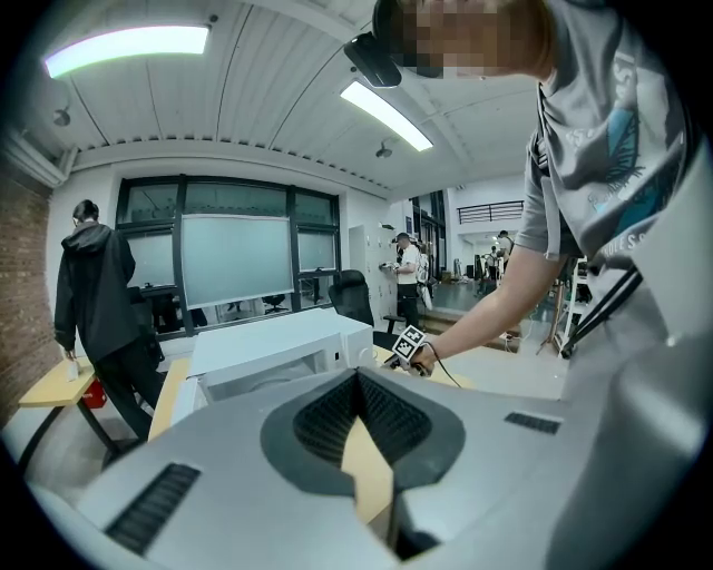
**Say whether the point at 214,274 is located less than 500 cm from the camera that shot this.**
Yes

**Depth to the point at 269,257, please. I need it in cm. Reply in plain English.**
Relative to the camera, the point at 269,257 sits at a depth of 256 cm.

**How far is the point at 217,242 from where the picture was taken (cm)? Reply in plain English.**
From where the picture was taken, the point at 217,242 is about 197 cm away.

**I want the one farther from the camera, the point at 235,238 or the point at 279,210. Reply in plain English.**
Of the two, the point at 235,238 and the point at 279,210, the farther is the point at 279,210.

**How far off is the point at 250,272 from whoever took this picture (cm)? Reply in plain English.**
The point at 250,272 sits 234 cm from the camera.

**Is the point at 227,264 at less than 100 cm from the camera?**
No

